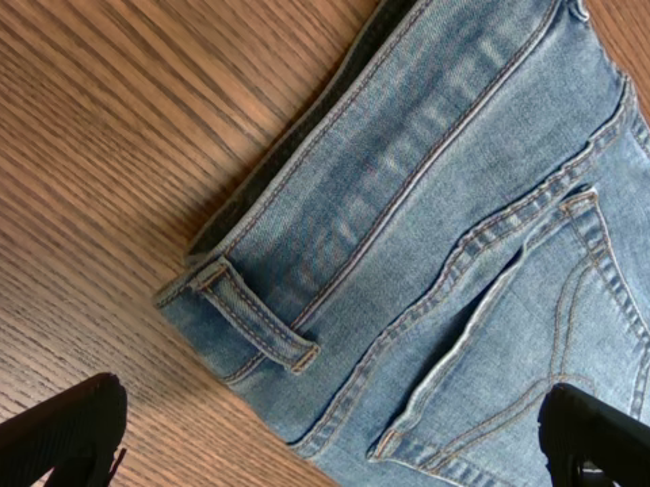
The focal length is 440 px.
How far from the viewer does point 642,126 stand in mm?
212

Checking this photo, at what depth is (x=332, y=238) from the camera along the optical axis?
0.171m

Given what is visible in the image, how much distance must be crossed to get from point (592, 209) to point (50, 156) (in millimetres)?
232

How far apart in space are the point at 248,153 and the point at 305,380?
3.65 inches

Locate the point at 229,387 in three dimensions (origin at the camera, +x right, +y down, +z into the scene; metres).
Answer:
(-0.039, 0.058, 0.179)

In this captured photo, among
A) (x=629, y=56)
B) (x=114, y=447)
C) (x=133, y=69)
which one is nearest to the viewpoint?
(x=114, y=447)

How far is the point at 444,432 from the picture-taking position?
0.678 feet

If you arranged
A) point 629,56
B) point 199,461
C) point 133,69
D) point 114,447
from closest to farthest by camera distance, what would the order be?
point 114,447, point 133,69, point 199,461, point 629,56

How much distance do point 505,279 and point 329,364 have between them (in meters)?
0.092

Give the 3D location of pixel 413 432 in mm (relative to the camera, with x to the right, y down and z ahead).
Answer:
(41, 87, 201)

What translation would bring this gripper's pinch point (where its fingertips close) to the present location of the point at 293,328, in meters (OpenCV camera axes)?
(-0.014, -0.001, 0.076)

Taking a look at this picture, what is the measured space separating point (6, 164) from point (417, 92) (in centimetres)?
14.7

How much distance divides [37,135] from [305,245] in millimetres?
98

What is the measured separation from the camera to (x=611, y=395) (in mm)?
240

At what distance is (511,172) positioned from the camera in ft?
0.626

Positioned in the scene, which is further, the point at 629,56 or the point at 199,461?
the point at 629,56

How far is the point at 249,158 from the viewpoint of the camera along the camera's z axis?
6.61 inches

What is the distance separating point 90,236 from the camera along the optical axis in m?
0.156

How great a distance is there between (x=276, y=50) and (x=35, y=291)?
0.122 m

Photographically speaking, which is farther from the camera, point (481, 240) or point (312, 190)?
point (481, 240)

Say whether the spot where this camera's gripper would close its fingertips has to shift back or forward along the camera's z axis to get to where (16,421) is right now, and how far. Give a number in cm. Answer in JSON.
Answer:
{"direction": "back", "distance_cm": 2.4}

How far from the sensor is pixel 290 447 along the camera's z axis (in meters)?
0.184

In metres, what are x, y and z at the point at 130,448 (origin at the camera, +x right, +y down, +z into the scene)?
(-0.076, 0.080, 0.171)

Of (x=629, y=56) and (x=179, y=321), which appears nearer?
(x=179, y=321)

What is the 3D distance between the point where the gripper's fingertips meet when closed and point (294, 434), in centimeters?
9.9

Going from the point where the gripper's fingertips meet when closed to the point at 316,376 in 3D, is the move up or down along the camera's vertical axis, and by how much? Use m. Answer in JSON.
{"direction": "down", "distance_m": 0.020}

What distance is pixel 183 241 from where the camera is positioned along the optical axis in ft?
0.543
